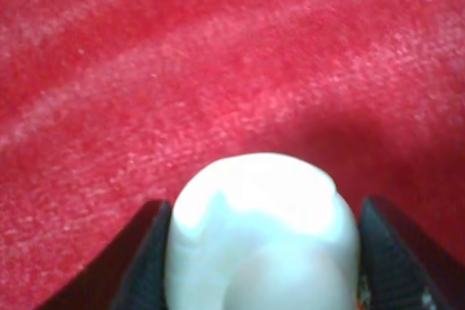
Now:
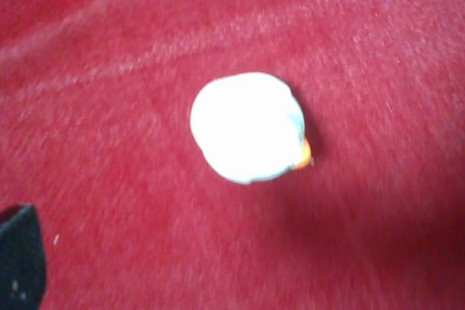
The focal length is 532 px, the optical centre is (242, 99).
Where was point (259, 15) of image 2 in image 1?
[272, 97]
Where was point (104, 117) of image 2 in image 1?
[76, 260]
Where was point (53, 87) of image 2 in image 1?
[2, 228]
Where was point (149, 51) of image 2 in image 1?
[124, 165]
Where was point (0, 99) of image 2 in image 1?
out of view
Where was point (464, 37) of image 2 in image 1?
out of view
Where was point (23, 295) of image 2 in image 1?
on the gripper
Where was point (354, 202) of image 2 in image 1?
out of view
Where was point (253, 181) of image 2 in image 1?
out of view
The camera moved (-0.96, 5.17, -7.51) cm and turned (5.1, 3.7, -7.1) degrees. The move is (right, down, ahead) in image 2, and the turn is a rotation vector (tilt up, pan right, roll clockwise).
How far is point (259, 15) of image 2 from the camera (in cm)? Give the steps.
Match in image 1: (272, 97)
Lens distortion: small
Without the rotation = (272, 97) rotated by (-5.1, -3.7, 7.1) degrees = (235, 146)
Parallax in y = 146 − 15 = 131 px
Pixels from centre = 146 − 99 = 47 px
Depth = (focal length × move down − pixels from centre × move ahead) ÷ parallax = (532 × 5.17 − 47 × (-7.51)) ÷ 131 = (2750.44 − (-352.97)) ÷ 131 = 3103.41 ÷ 131 = 23.7 cm
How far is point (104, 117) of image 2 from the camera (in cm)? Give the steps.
Match in image 1: (76, 260)
Lens distortion: small
Without the rotation = (76, 260) rotated by (-5.1, -3.7, 7.1) degrees = (9, 292)
Parallax in y = 292 − 117 = 175 px
Pixels from centre = 292 − 99 = 193 px
Depth = (focal length × move down − pixels from centre × move ahead) ÷ parallax = (532 × 5.17 − 193 × (-7.51)) ÷ 175 = (2750.44 − (-1449.43)) ÷ 175 = 4199.87 ÷ 175 = 24.0 cm
